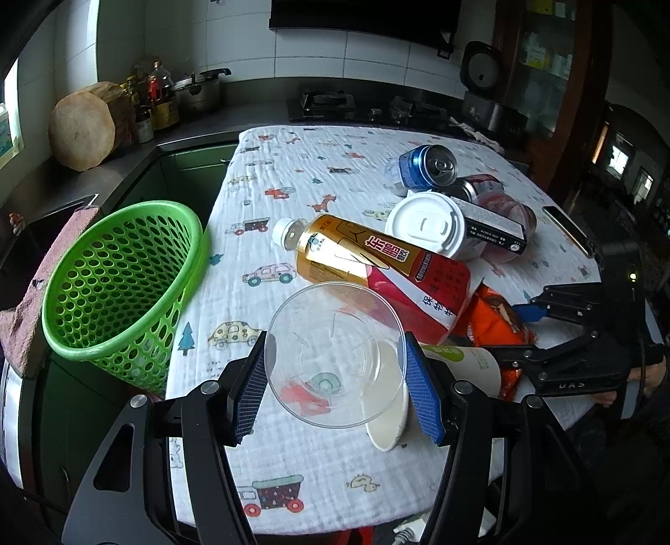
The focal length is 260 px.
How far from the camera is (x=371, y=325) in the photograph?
0.388ft

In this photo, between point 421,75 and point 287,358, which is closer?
point 287,358

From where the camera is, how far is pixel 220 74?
84.7cm

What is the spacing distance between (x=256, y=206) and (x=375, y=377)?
0.980ft

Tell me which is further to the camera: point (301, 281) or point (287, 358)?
point (301, 281)

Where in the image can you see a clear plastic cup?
[335, 351]

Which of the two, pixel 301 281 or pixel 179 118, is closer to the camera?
pixel 301 281

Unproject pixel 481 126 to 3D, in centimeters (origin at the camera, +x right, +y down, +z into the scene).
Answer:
(63.9, -63.8, 88.3)

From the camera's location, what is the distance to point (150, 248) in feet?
1.169

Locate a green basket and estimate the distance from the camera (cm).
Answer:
(121,285), 34.3 cm

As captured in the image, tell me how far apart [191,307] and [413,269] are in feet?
0.667

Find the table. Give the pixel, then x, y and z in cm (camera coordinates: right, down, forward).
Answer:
(318,176), at (-3.2, -15.6, 41.0)

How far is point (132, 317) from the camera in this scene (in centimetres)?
37.8

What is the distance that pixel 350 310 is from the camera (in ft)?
0.395

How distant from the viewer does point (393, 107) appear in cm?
101.6

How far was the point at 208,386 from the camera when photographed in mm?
72

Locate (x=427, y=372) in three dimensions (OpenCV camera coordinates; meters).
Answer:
(0.033, 0.037, 0.085)

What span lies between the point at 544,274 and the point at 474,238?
0.527ft

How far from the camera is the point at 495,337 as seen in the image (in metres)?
0.177

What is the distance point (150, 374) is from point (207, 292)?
0.152m
